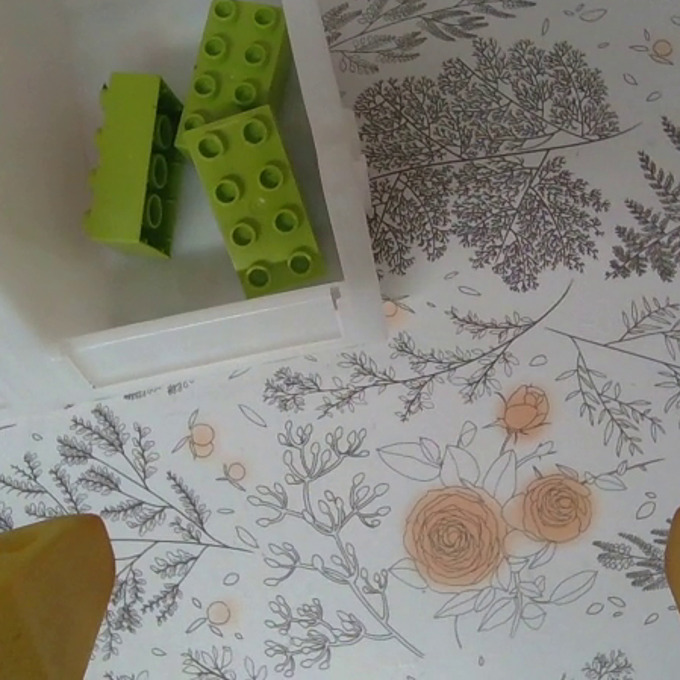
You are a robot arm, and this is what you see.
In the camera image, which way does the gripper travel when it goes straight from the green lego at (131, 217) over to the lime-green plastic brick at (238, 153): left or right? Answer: right
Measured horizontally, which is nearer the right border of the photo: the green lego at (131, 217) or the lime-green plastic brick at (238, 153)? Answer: the lime-green plastic brick
